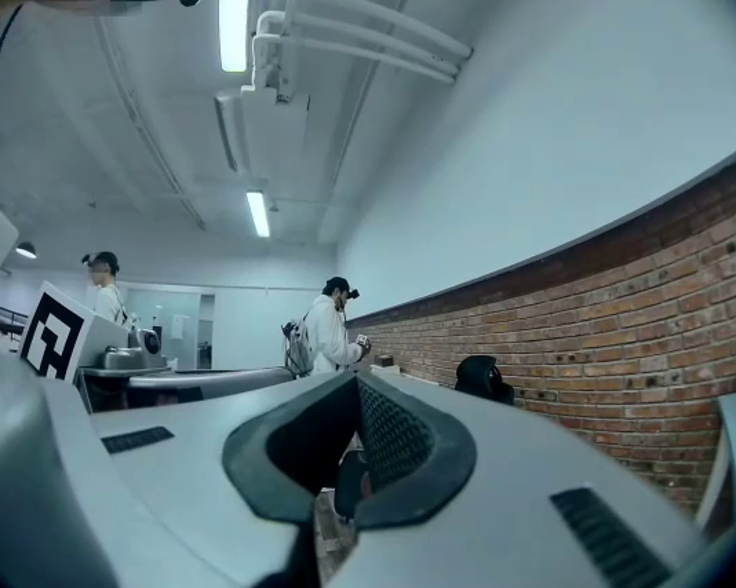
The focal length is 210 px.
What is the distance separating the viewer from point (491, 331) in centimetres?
112.8

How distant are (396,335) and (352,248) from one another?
164.2 cm

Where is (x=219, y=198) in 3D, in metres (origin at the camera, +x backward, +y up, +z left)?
(-2.704, 1.504, 2.422)

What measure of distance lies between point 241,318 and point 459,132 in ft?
13.551

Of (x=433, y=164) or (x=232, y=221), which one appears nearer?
(x=433, y=164)

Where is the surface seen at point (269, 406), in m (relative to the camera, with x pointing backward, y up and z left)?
(-0.067, -0.041, 0.035)

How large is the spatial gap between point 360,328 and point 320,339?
1960mm

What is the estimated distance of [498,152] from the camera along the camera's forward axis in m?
0.830

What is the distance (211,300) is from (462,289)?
13.905 feet

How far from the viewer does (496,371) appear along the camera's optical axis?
3.165 ft

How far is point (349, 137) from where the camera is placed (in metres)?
1.775

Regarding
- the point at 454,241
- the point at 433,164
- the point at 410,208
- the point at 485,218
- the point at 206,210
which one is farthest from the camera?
the point at 206,210

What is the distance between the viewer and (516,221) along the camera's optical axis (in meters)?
0.819

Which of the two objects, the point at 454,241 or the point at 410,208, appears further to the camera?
the point at 410,208

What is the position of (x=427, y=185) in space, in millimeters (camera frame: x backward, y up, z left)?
(-1412, 813, -463)

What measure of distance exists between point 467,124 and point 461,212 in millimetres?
571

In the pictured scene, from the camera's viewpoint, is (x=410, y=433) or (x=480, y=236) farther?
(x=480, y=236)

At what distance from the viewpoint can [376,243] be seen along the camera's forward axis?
2.337 m

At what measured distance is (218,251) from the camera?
352.5 cm

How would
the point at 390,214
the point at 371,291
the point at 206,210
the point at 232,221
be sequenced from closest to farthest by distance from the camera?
the point at 390,214 → the point at 371,291 → the point at 206,210 → the point at 232,221

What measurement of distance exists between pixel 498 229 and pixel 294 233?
365.7cm

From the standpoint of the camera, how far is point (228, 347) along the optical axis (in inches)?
131.15

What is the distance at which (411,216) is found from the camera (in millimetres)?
1650
